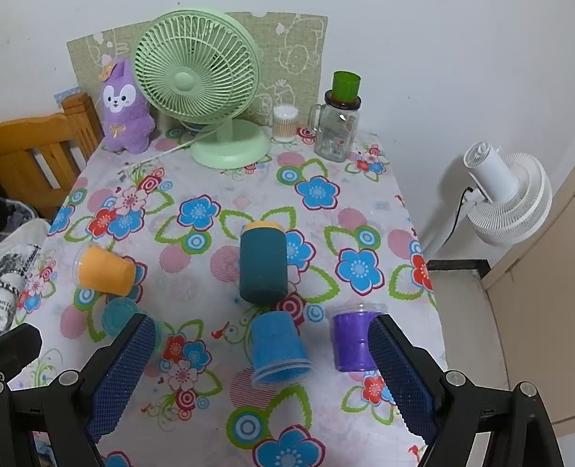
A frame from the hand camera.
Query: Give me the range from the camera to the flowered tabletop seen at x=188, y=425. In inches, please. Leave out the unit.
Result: 11.2
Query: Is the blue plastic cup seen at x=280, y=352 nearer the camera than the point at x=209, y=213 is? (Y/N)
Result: Y.
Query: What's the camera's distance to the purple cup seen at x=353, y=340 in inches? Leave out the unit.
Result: 12.8
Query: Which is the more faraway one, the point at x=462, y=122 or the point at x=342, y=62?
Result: point at x=462, y=122
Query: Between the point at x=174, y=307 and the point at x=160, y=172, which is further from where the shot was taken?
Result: point at x=160, y=172
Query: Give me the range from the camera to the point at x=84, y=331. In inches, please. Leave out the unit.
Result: 13.3
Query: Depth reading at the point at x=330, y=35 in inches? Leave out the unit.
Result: 20.0
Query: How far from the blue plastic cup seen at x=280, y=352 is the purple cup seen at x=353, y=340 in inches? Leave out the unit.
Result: 3.6
